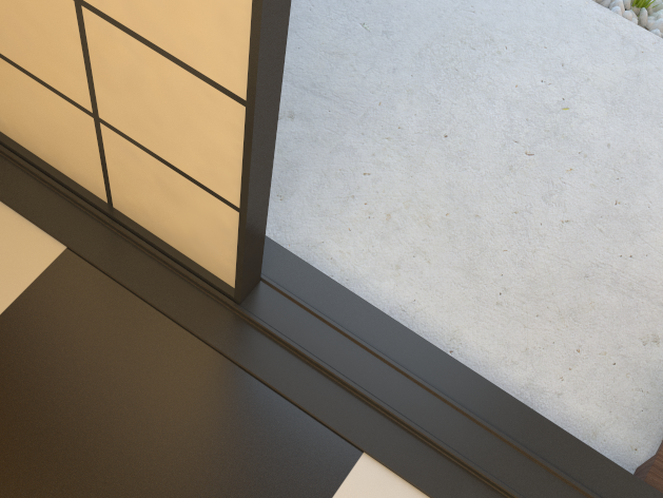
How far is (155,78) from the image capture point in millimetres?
1322

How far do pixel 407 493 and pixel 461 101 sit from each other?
99cm

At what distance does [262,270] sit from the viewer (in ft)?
5.68

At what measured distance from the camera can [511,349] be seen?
1867mm

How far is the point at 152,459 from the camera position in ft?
5.03

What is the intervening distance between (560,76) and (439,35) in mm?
305

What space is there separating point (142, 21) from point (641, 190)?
130cm

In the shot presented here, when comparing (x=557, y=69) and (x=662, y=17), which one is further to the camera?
(x=662, y=17)

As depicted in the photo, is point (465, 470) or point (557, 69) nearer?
point (465, 470)

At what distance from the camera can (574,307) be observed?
1.93 m

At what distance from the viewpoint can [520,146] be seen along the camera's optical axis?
2.13m

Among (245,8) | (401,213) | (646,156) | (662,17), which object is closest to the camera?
(245,8)

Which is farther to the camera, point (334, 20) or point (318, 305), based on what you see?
point (334, 20)

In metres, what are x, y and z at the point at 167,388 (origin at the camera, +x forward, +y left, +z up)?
(1.60, 0.29, -0.24)

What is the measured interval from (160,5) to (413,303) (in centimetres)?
90

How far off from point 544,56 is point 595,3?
24cm

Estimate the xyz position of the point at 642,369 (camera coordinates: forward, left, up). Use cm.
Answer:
(188, -62, -24)

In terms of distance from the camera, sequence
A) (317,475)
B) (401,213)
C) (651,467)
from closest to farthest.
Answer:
(317,475) < (651,467) < (401,213)

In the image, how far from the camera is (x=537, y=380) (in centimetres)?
184

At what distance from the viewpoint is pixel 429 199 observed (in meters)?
2.03

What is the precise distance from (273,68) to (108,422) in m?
0.71

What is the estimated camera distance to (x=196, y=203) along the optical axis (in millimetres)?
1526

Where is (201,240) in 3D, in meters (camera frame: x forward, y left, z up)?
(1.62, 0.23, 0.02)
